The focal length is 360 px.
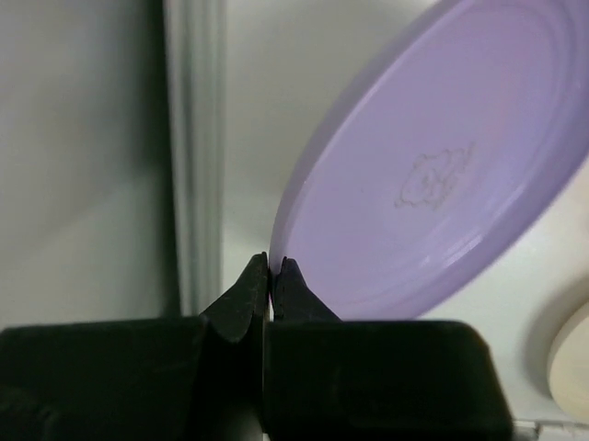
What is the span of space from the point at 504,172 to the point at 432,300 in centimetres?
8.7

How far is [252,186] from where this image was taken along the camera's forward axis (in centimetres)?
29.6

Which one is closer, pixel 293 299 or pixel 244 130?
pixel 293 299

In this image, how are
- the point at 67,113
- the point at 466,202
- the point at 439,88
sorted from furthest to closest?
the point at 67,113, the point at 466,202, the point at 439,88

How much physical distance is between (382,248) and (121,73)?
0.736 feet

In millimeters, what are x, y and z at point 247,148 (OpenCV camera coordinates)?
(-40, -57, 282)

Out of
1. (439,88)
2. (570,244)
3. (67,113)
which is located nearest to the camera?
(439,88)

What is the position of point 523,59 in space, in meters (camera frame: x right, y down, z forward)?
(0.095, -0.068, 0.151)

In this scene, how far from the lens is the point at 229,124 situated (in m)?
0.28

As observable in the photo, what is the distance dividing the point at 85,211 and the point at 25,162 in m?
0.07

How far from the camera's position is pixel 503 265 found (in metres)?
0.32

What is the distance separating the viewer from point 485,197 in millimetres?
206

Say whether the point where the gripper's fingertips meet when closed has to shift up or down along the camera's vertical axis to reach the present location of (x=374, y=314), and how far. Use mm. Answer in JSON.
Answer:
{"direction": "down", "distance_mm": 35}

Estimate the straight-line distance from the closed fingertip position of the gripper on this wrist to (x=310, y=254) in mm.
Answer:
14

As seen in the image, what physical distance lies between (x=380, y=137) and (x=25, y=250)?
0.22 metres

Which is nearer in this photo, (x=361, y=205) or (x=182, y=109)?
(x=361, y=205)

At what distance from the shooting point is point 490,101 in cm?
16.1

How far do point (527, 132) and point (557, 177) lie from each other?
4.0 cm

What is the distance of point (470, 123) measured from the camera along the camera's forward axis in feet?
0.54

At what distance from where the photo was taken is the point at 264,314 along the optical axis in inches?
3.45

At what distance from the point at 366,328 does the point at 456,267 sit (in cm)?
21.0

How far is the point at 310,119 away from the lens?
27.1 centimetres

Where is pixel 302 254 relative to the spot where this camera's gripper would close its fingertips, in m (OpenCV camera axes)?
(0.009, -0.004, 0.001)

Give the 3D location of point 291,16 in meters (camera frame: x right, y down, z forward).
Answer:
(-0.005, -0.139, 0.243)

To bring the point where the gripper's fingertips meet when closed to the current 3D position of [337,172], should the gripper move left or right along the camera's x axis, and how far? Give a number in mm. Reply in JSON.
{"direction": "right", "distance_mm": 22}

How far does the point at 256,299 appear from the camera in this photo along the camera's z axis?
3.84 inches

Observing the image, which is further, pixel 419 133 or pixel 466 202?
pixel 466 202
